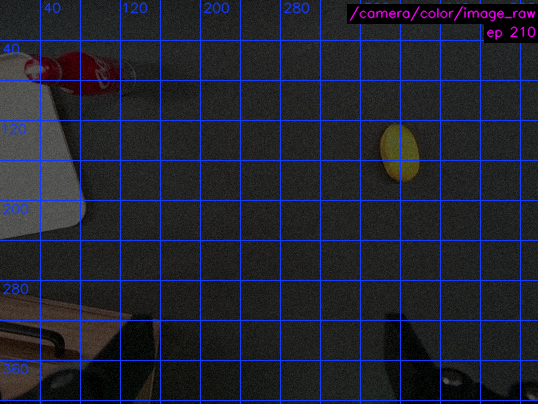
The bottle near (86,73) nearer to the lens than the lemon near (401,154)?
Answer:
Yes
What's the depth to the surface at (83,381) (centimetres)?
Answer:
Around 10.8 centimeters
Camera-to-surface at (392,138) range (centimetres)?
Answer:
Around 54.0 centimeters
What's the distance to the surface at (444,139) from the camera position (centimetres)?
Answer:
Around 57.0 centimeters
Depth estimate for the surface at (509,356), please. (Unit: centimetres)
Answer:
Around 64.6 centimeters
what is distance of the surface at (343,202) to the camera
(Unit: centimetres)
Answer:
Around 60.0 centimeters
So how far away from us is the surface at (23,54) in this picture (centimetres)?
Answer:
Around 57.2 centimeters
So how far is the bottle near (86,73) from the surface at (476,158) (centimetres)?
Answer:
Around 53.7 centimeters
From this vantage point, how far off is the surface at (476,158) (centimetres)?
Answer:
Around 57.3 centimeters
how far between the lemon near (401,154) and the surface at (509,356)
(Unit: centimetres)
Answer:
Around 41.1 centimeters
